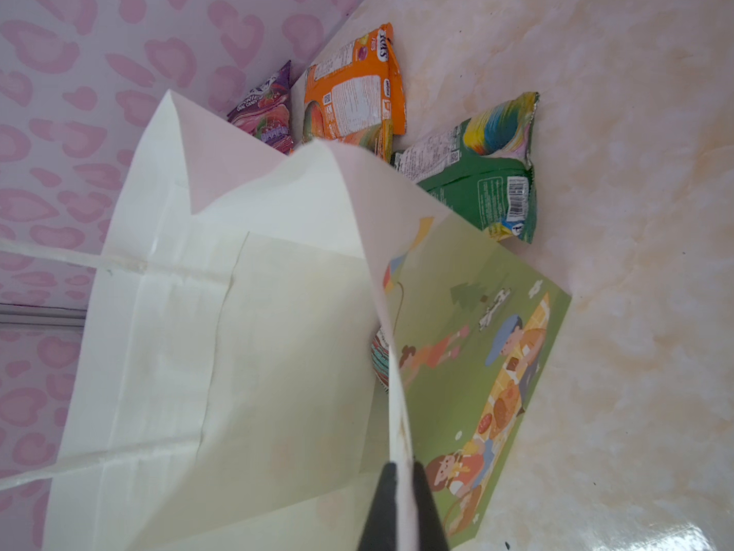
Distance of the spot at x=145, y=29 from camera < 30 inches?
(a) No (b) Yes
(b) Yes
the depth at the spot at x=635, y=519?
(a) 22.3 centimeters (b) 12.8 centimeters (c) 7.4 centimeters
(a) 22.3 centimeters
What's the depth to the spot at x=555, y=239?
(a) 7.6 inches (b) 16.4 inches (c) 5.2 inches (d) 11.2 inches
(d) 11.2 inches
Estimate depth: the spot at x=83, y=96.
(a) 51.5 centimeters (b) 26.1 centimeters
(a) 51.5 centimeters
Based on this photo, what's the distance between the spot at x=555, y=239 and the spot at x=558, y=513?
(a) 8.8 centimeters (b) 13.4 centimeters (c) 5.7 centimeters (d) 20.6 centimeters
(d) 20.6 centimeters
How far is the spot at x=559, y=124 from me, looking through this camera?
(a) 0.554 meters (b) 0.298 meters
(b) 0.298 meters
